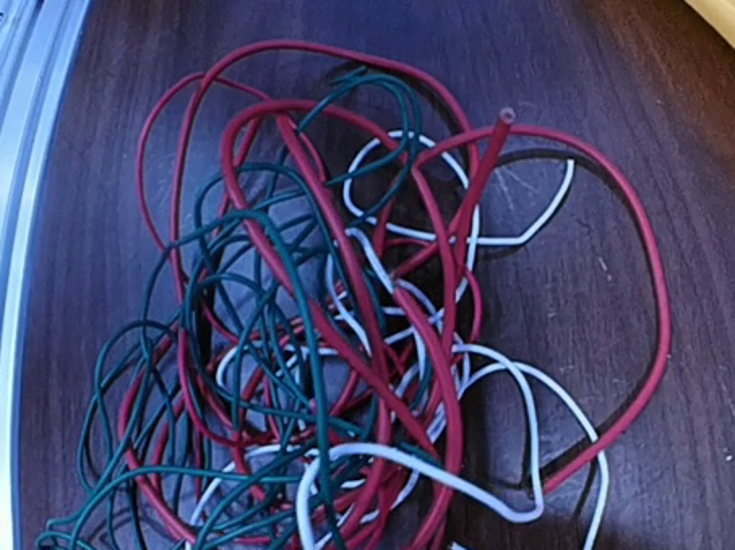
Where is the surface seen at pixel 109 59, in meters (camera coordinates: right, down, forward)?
(-0.120, -0.102, 0.226)

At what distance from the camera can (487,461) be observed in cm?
14.4

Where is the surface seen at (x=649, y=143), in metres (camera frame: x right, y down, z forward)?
(0.092, -0.043, 0.160)

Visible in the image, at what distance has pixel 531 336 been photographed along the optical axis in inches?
5.96

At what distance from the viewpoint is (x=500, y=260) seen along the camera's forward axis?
0.524 ft

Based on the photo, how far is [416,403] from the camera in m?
0.14

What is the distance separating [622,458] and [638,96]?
0.12 m

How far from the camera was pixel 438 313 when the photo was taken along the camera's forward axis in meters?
0.15

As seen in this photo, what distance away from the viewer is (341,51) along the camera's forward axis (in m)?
0.19

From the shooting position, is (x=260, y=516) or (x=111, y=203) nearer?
(x=260, y=516)

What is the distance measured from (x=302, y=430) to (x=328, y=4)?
163 mm

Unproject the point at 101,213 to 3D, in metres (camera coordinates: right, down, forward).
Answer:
(-0.104, -0.025, 0.198)

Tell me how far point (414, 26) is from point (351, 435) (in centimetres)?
14.7

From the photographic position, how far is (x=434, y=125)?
0.18 metres

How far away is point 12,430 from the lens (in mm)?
180

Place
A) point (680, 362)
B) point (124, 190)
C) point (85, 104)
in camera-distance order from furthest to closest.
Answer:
point (85, 104) > point (124, 190) > point (680, 362)

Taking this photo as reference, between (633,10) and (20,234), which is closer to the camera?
(633,10)

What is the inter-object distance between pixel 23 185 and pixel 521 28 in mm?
220

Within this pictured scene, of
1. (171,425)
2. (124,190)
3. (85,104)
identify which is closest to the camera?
(171,425)

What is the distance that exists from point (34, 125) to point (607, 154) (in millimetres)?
247

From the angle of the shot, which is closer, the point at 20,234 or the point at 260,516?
the point at 260,516

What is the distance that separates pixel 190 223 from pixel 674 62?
7.19 inches

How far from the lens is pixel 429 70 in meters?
0.18
